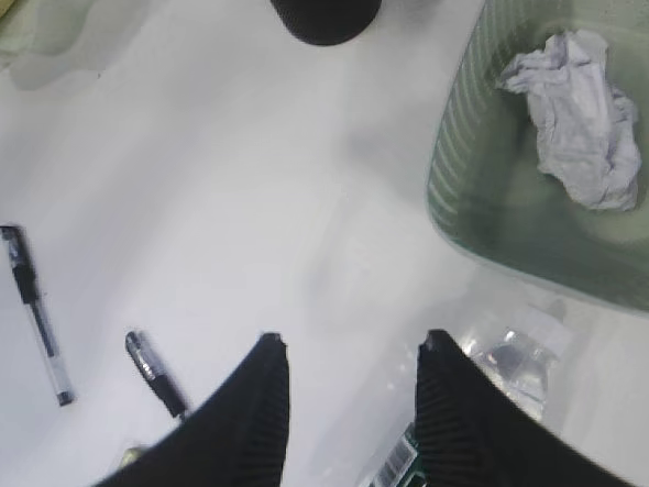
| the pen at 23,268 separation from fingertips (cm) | 38.8 |
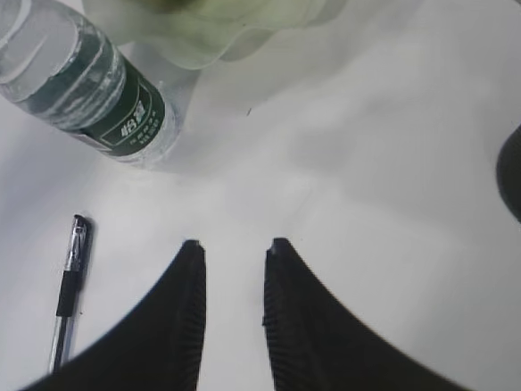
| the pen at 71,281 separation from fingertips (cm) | 22.1 |
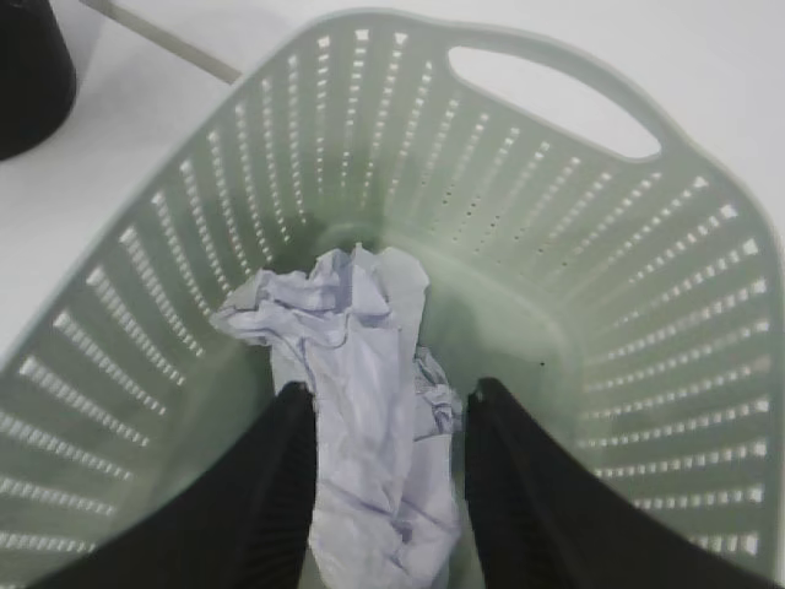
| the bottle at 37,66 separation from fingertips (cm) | 18.9 |
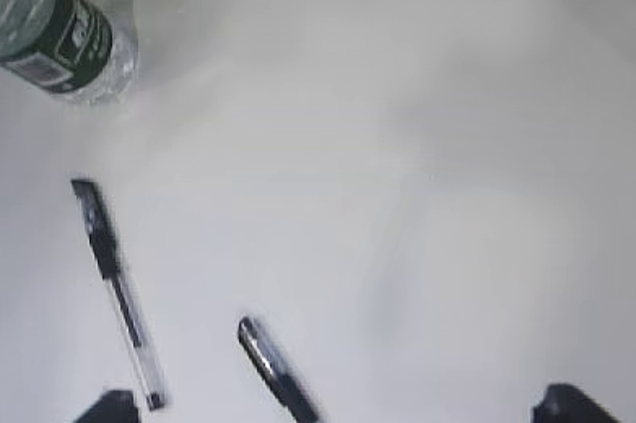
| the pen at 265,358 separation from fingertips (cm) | 30.5 |
